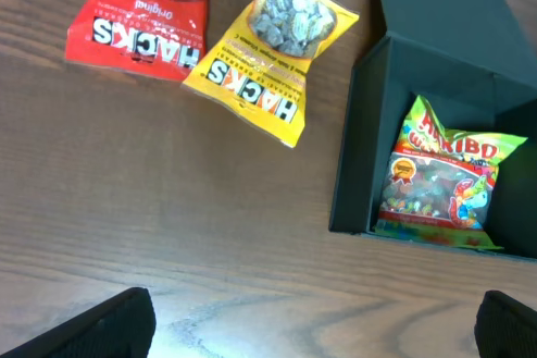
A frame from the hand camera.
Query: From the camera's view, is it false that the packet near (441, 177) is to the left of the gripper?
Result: yes
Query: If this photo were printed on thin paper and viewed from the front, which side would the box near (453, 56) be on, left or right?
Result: right
